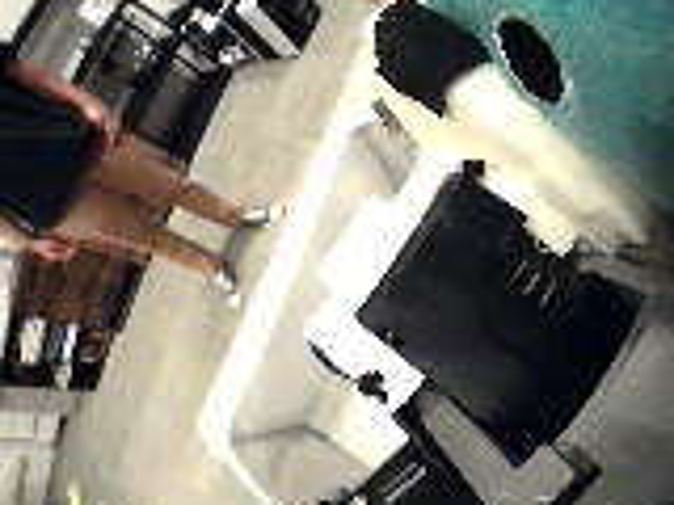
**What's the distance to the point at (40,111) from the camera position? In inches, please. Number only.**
23.9

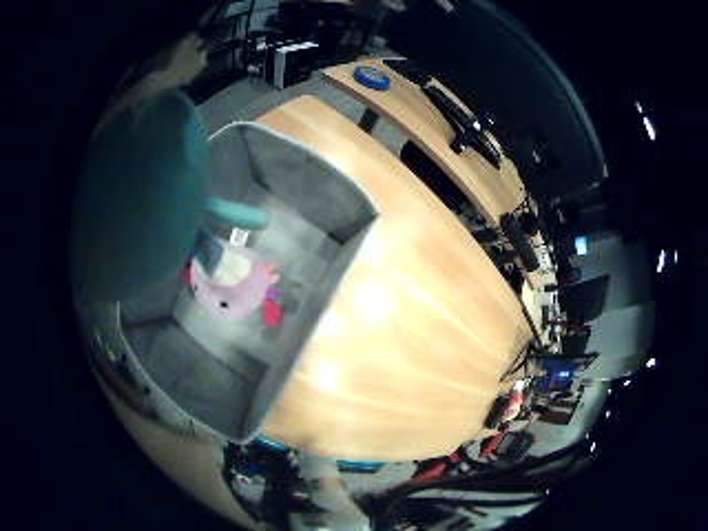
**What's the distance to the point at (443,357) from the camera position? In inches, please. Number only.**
14.2

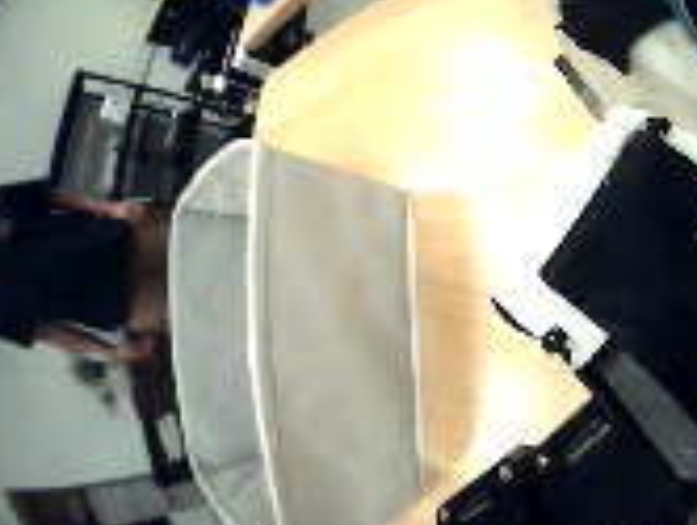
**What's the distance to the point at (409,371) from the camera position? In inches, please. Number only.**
11.0

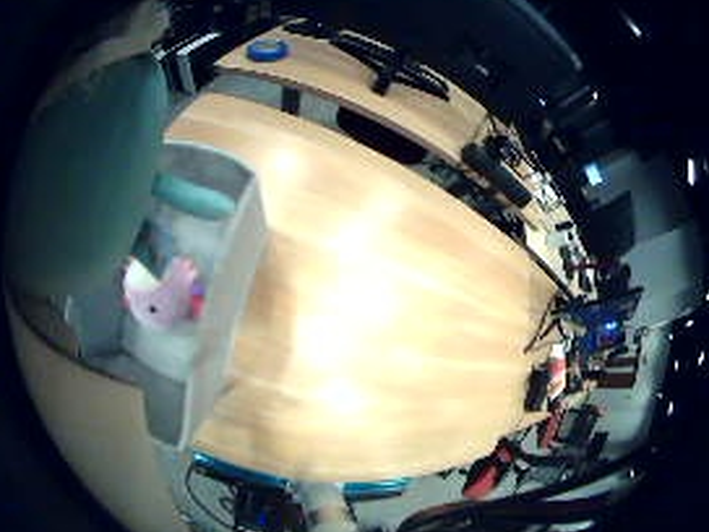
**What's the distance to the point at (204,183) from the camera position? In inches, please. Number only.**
8.9

